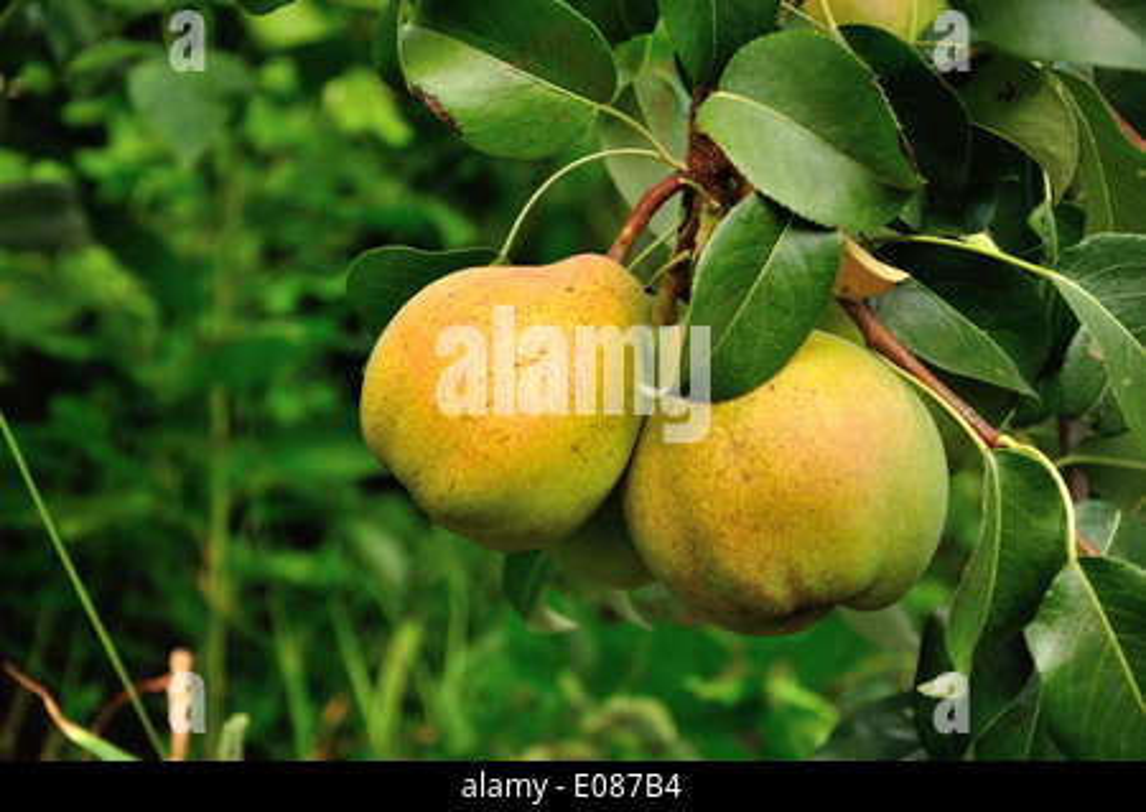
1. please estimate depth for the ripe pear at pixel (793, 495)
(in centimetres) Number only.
45.2
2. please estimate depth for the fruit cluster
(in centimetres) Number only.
48.1
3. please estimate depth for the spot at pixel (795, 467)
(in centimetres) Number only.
45.1
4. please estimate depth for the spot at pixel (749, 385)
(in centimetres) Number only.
45.8
